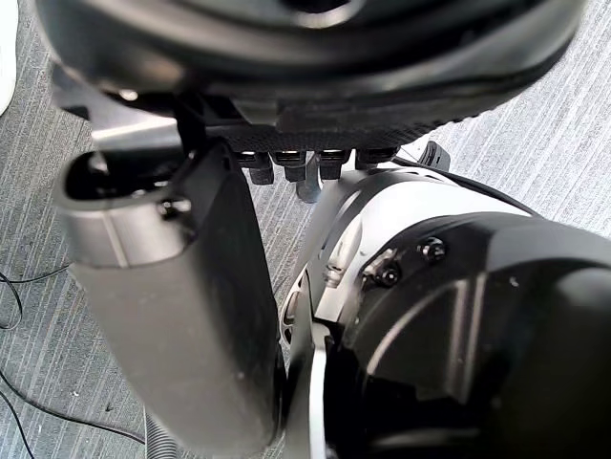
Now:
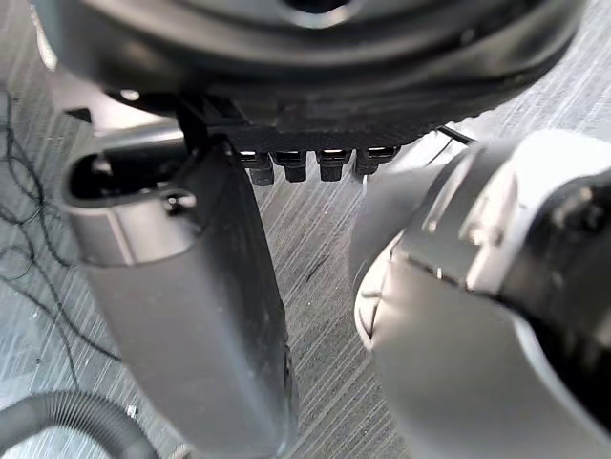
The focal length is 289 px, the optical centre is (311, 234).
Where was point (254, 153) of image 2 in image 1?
on the gripper
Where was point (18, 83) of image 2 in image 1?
out of view
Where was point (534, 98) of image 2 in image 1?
hidden
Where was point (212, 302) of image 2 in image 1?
moved
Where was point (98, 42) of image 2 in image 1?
on the gripper
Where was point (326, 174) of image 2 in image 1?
on the gripper
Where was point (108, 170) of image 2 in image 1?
on the gripper
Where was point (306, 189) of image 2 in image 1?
hidden
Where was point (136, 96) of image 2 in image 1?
on the gripper
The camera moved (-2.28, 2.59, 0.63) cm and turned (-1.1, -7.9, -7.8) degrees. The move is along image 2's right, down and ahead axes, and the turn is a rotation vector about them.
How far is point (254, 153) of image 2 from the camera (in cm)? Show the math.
Same point in image 1: it moves with the camera, so can't triangulate
Depth ≈ 10.3 cm
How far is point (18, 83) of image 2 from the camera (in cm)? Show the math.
Same point in image 1: out of view, so can't triangulate
Depth ≈ 70.6 cm
